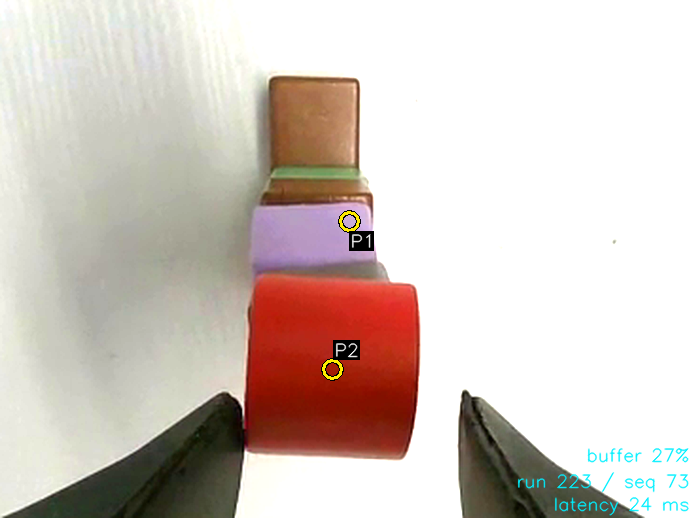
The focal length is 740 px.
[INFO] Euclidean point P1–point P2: 6.5 centimeters
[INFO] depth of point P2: 13.0 centimeters
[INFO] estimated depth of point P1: 18.8 centimeters
